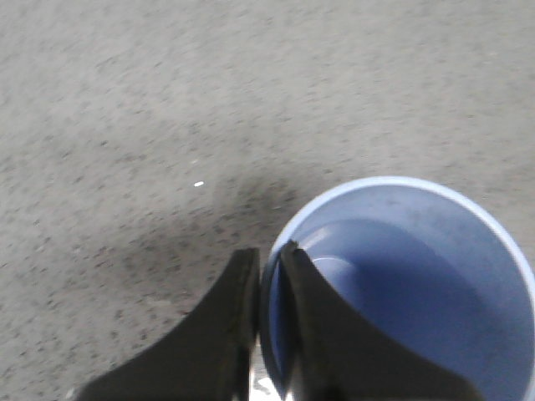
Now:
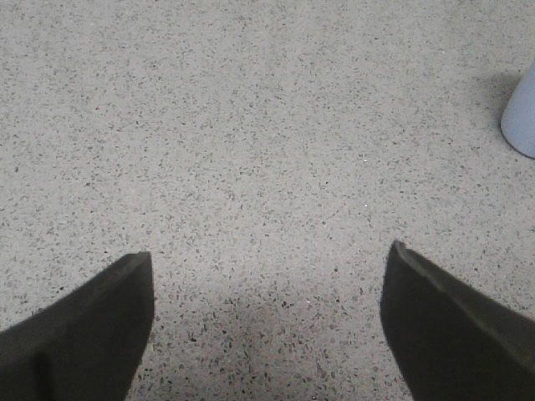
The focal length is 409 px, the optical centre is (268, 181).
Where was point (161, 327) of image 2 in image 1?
out of view
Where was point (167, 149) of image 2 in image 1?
out of view
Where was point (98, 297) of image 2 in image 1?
on the gripper
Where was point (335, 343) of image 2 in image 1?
out of view
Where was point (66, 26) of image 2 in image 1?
out of view
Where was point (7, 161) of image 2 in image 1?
out of view
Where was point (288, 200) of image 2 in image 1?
out of view
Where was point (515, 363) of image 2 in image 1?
on the gripper
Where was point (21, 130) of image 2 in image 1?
out of view
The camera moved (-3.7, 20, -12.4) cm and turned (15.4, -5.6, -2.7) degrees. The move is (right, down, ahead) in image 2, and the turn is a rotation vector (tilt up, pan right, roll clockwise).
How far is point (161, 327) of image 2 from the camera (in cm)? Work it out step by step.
Match in image 1: out of view, so can't triangulate
Estimated depth: about 23.6 cm
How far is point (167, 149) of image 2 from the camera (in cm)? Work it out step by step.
Match in image 1: out of view, so can't triangulate
Estimated depth: about 29.7 cm
